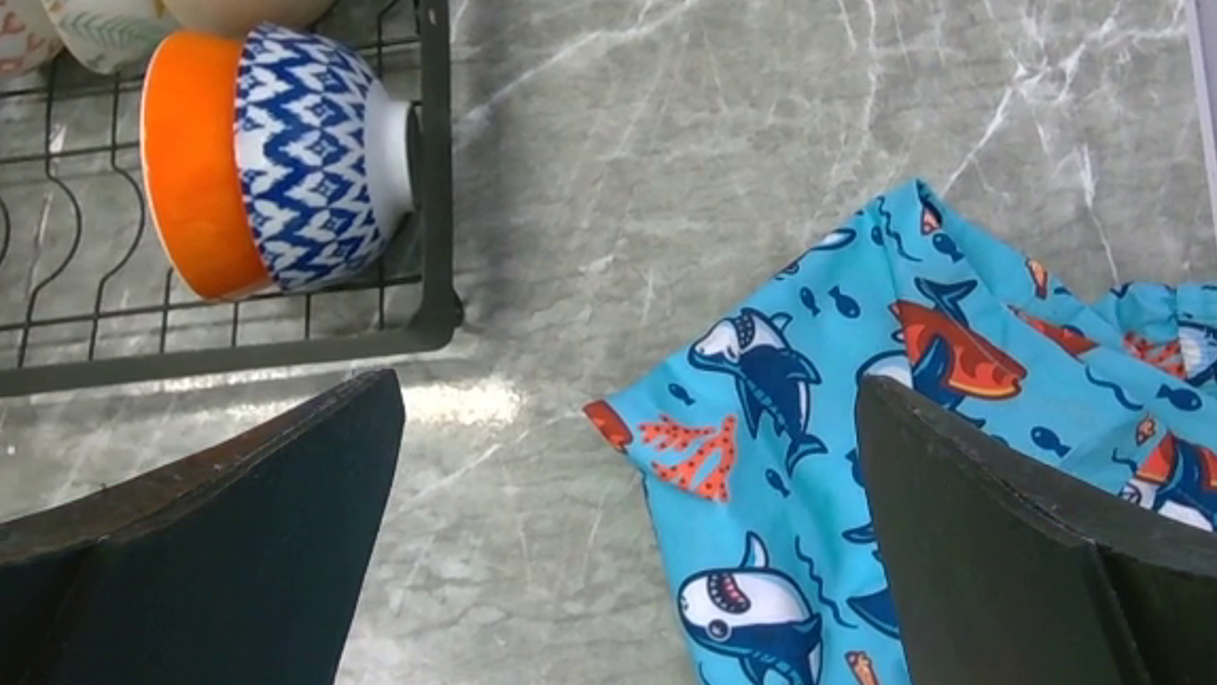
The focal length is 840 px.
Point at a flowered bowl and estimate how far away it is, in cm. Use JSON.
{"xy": [107, 9], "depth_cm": 36.9}
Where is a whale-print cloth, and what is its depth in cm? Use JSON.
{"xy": [1167, 395], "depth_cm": 32.9}
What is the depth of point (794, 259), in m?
0.409
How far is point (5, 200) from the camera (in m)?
0.442
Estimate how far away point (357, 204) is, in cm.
33.5
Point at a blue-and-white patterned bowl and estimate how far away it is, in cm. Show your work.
Location: (323, 166)
Edge pixels: (319, 37), (326, 285)
Span in pixels = √((326 − 319)² + (285 − 37)²) = 248 px
Actual span ≈ 10.2 cm
Distance = focal length × actual span / span in pixels = 840 × 10.2 / 248 = 34.5 cm
